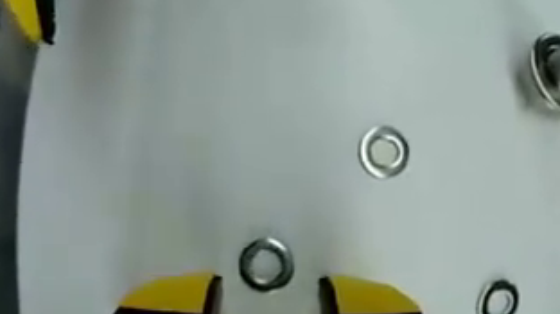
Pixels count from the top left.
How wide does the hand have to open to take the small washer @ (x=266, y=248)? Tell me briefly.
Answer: That'd be about 19 mm.
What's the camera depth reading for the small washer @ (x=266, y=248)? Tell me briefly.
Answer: It's about 128 mm away.
